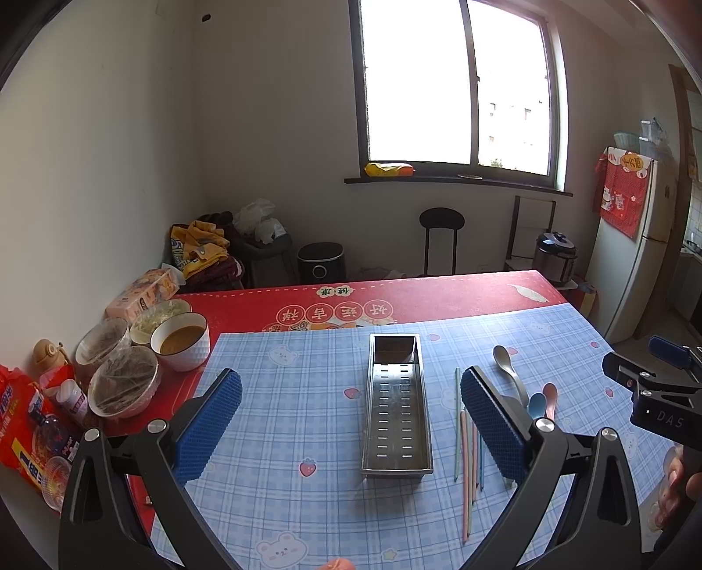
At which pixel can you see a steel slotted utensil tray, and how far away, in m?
[397, 407], 0.420 m

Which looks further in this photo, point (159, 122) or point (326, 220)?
point (326, 220)

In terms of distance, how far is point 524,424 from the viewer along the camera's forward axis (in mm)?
66

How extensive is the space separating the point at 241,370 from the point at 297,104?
124.5cm

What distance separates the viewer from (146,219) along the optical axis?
2.597 feet

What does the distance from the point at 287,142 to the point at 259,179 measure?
24.7 cm

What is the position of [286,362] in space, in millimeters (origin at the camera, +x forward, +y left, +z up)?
(527, 127, -144)

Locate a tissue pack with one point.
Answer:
(140, 298)

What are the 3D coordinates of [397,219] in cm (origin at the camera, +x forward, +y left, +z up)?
(140.5, -26.0, 38.9)

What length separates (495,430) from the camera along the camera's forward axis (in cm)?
7.5

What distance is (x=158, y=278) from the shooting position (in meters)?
0.71

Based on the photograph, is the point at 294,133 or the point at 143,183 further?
the point at 294,133

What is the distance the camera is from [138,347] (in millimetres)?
454

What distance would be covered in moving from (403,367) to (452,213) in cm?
107.7

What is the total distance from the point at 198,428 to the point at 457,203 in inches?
61.21

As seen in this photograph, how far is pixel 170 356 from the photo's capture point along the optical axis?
0.45 metres

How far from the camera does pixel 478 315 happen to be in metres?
0.62

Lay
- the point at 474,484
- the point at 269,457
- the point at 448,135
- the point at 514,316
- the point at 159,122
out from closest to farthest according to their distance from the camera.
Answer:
the point at 474,484
the point at 269,457
the point at 514,316
the point at 159,122
the point at 448,135

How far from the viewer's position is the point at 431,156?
54.44 inches

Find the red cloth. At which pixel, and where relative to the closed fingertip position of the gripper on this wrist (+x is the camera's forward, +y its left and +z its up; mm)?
(438, 298), offset (561, -239, 16)
